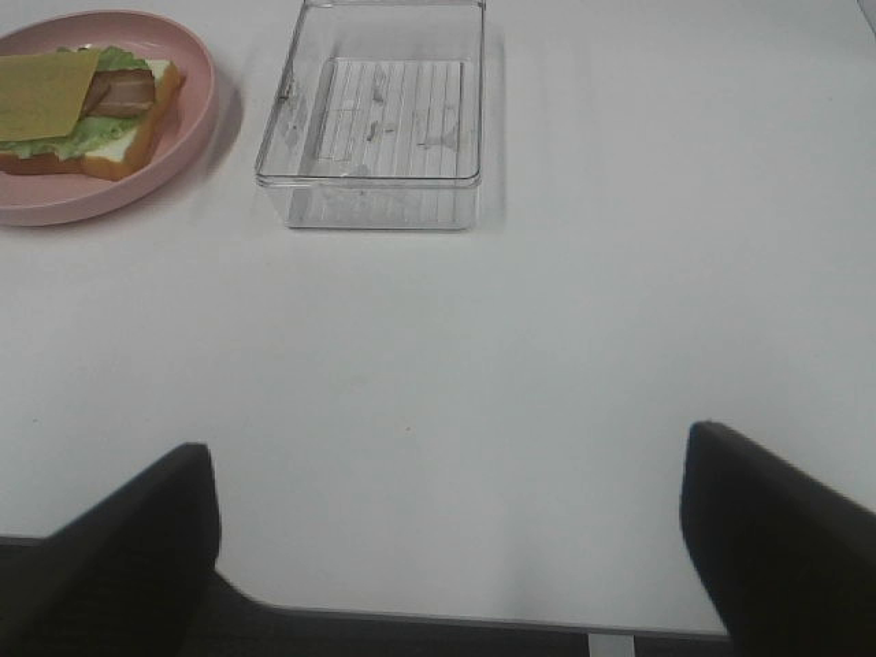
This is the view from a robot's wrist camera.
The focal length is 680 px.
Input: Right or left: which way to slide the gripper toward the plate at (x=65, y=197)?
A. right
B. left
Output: B
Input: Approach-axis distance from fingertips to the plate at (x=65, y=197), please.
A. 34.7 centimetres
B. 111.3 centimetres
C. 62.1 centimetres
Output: A
